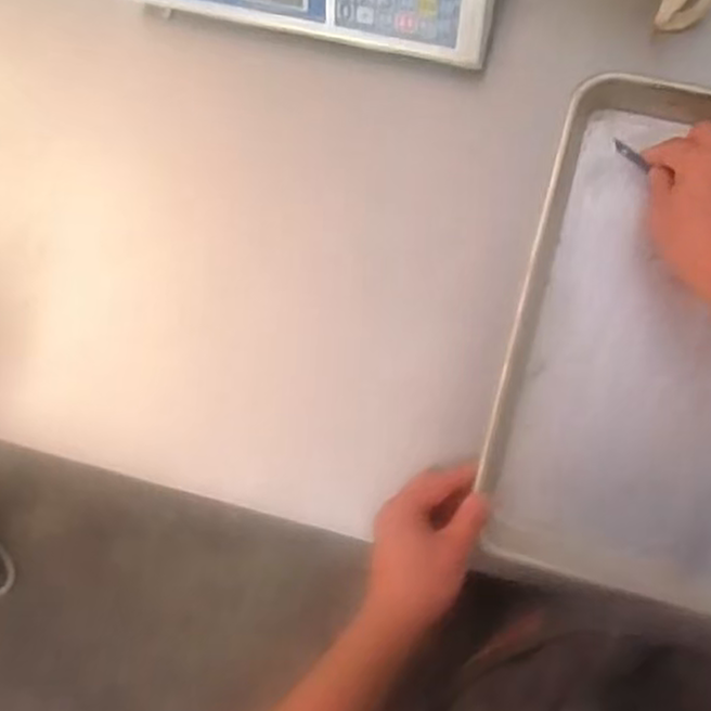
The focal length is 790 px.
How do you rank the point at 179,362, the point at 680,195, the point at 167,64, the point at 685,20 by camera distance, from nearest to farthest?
the point at 680,195 < the point at 685,20 < the point at 167,64 < the point at 179,362

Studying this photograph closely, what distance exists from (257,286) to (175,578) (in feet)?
3.056

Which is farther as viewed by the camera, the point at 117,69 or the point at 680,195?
the point at 117,69

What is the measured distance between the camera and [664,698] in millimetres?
429

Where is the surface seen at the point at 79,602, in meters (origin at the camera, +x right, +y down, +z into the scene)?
(-0.544, 0.494, 1.673)

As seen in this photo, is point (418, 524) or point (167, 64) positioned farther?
point (167, 64)

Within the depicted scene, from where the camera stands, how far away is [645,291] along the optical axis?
2.125 feet

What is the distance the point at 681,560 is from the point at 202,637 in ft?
3.908

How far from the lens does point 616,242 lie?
650 mm

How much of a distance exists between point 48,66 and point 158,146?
129 millimetres

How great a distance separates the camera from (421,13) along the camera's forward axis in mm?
637

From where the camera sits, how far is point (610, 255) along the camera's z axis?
0.650 metres

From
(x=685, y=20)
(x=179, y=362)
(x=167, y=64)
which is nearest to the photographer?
(x=685, y=20)

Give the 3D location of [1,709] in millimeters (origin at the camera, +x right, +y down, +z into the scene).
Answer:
(-698, 708, 1690)

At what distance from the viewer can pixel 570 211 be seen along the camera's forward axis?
660 millimetres

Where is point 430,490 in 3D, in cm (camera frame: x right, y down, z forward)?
(6.3, 10.7, 63.2)

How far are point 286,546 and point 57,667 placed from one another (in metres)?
0.528

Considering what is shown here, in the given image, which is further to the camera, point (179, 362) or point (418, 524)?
point (179, 362)

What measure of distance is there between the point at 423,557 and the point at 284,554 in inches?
41.90

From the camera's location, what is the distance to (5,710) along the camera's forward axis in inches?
66.45

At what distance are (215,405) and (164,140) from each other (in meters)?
0.305

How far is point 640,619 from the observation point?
20.31 inches

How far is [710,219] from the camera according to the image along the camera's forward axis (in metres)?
0.528
